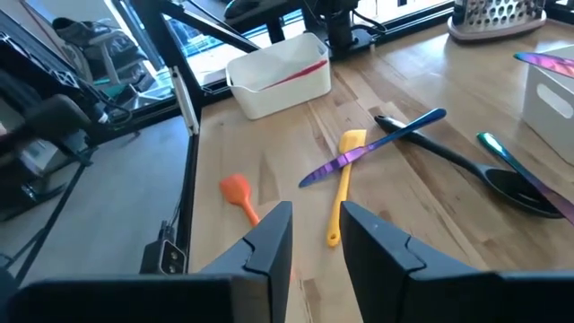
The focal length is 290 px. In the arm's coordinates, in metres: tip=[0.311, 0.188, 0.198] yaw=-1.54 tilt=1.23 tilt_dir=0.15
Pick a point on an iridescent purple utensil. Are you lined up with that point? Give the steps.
Iridescent purple utensil: pixel (435, 115)
Where the gripper would land if it went straight down: below the image
Gap right in the image ≈ 0.140 m
Gap up in the image ≈ 0.277 m
Image right, in the arm's axes = (cos(yaw), sin(yaw)) = (cos(-1.54), sin(-1.54)) = (0.031, -1.000)
Image up, in the arm's axes = (-sin(yaw), cos(yaw)) = (1.000, 0.031)
Move = gap right * image right + gap up * image up = 0.140 * (0.031, -1.000) + 0.277 * (1.000, 0.031) = (0.281, -0.131) m
New position = tip + move = (0.311, 0.188) + (0.281, -0.131) = (0.592, 0.057) m
Length of the move = sqrt(0.281^2 + (-0.131)^2) = 0.310 m
Lined up (within 0.02 m)? 0.310 >= 0.02, so no
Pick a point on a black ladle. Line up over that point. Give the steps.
Black ladle: pixel (505, 180)
Where the gripper would land if it went straight down: below the image
Gap right in the image ≈ 0.171 m
Gap up in the image ≈ 0.155 m
Image right, in the arm's axes = (cos(yaw), sin(yaw)) = (cos(-1.54), sin(-1.54)) = (0.031, -1.000)
Image up, in the arm's axes = (-sin(yaw), cos(yaw)) = (1.000, 0.031)
Move = gap right * image right + gap up * image up = 0.171 * (0.031, -1.000) + 0.155 * (1.000, 0.031) = (0.160, -0.166) m
New position = tip + move = (0.311, 0.188) + (0.160, -0.166) = (0.471, 0.022) m
Length of the move = sqrt(0.160^2 + (-0.166)^2) = 0.231 m
Lined up already (within 0.02 m)? 0.231 >= 0.02, so no
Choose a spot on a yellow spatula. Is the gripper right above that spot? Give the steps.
Yellow spatula: pixel (353, 138)
Where the gripper would land if it went straight down: below the image
Gap right in the image ≈ 0.023 m
Gap up in the image ≈ 0.289 m
Image right, in the arm's axes = (cos(yaw), sin(yaw)) = (cos(-1.54), sin(-1.54)) = (0.031, -1.000)
Image up, in the arm's axes = (-sin(yaw), cos(yaw)) = (1.000, 0.031)
Move = gap right * image right + gap up * image up = 0.023 * (0.031, -1.000) + 0.289 * (1.000, 0.031) = (0.290, -0.014) m
New position = tip + move = (0.311, 0.188) + (0.290, -0.014) = (0.601, 0.174) m
Length of the move = sqrt(0.290^2 + (-0.014)^2) = 0.290 m
Lined up (within 0.02 m)? 0.290 >= 0.02, so no
